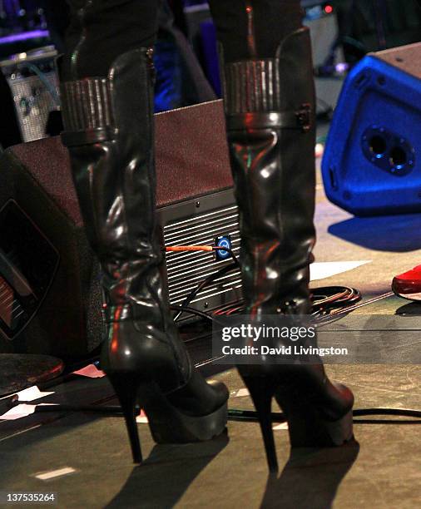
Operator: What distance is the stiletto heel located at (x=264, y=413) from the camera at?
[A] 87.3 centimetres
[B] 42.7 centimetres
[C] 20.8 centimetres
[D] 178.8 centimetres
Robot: [D] 178.8 centimetres
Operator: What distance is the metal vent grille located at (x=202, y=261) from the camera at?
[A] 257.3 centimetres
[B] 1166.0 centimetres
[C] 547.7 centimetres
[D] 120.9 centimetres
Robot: [A] 257.3 centimetres
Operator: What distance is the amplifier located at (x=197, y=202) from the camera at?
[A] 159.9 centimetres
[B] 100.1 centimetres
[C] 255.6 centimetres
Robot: [C] 255.6 centimetres
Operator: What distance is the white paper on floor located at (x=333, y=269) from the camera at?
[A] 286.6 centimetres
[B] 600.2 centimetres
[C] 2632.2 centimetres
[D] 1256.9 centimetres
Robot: [A] 286.6 centimetres
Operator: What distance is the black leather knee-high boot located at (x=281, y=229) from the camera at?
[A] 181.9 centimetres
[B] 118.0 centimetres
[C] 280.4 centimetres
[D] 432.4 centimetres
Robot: [A] 181.9 centimetres
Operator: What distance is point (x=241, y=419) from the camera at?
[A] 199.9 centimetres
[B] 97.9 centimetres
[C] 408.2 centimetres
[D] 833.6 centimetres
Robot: [A] 199.9 centimetres
